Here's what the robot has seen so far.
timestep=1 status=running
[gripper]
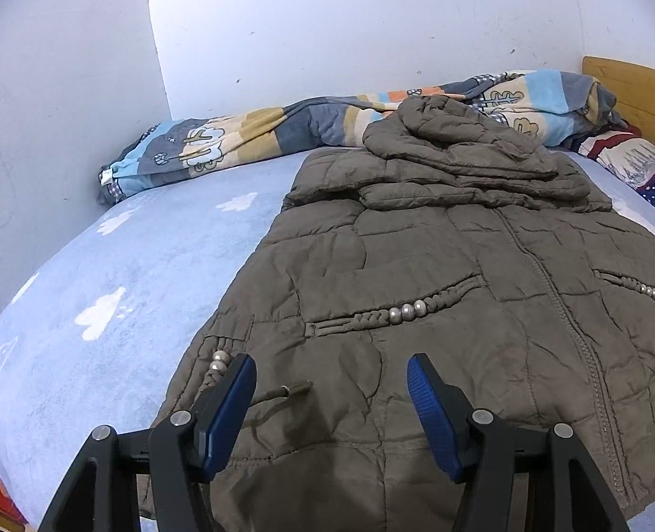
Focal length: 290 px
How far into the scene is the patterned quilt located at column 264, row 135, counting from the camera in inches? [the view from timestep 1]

27.1

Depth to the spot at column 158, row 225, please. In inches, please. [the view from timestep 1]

19.2

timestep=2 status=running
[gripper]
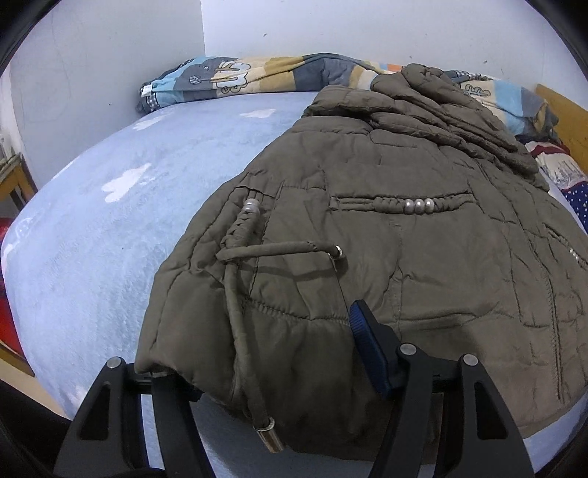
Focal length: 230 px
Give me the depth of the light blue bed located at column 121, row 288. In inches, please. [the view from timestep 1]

13.0

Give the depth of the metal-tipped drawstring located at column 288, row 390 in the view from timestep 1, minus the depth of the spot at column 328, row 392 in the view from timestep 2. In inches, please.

2.8

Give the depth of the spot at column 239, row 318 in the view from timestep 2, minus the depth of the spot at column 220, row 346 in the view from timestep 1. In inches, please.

-4.1

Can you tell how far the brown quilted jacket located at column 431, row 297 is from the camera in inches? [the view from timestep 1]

7.9

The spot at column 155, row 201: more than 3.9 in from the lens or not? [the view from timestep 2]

yep

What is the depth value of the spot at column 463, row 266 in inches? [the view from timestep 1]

8.5

